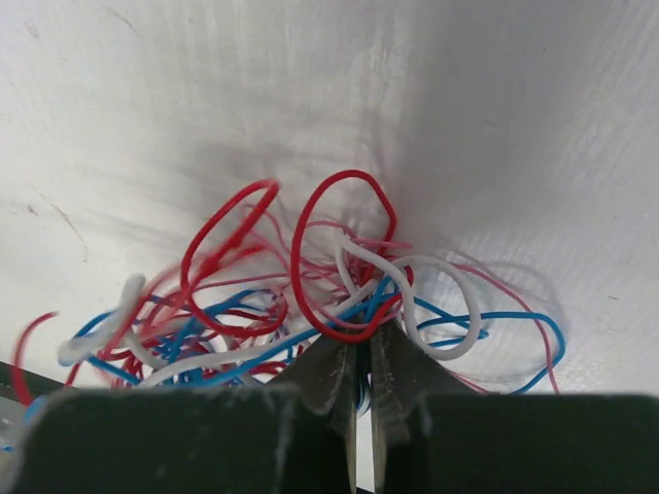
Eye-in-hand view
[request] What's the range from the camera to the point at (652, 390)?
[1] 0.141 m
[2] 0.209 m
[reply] 1
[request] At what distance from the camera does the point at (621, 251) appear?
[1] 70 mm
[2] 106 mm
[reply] 2
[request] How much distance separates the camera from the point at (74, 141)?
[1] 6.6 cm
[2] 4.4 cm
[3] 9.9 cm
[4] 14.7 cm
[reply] 4
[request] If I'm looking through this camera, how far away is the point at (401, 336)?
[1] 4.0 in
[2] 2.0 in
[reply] 1
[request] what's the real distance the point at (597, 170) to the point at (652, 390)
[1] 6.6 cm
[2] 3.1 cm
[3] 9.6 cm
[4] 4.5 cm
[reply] 3
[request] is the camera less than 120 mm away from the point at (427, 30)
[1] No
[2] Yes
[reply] 2
